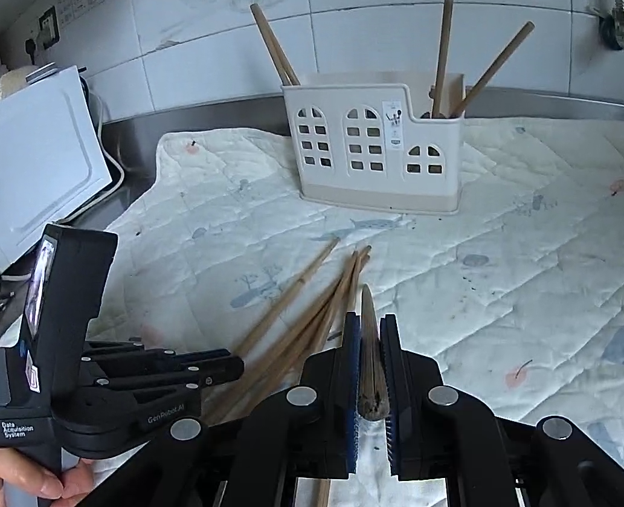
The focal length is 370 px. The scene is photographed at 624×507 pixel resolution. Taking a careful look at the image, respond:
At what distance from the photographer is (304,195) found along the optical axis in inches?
17.96

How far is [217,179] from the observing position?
54.6 centimetres

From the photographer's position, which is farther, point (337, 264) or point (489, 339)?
point (337, 264)

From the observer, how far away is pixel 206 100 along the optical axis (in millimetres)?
551

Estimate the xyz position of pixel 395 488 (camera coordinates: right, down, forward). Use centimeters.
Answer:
(4.1, 13.0, 17.2)

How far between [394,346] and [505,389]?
15.4cm

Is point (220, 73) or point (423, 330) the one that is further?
point (220, 73)

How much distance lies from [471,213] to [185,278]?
308 mm

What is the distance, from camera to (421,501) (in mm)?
162

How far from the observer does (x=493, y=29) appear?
0.341m

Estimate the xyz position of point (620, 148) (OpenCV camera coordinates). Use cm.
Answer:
(36.8, -12.4, 32.2)

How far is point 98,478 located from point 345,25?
52.7 centimetres

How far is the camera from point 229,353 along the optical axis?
264mm

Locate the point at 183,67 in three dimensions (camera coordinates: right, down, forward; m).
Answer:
(-0.218, -0.294, 0.527)

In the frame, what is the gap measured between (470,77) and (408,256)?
24.8 centimetres

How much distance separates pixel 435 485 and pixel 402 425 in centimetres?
13.7

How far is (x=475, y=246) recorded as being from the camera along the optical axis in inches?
12.80

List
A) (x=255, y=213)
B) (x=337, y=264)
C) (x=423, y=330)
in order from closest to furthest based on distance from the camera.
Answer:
(x=423, y=330), (x=337, y=264), (x=255, y=213)

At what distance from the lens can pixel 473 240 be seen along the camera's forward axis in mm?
333

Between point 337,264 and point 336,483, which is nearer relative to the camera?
point 336,483

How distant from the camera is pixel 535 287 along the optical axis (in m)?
0.266

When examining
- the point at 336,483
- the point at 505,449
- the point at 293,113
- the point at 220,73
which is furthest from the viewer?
the point at 220,73

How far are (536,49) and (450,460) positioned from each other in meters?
0.454
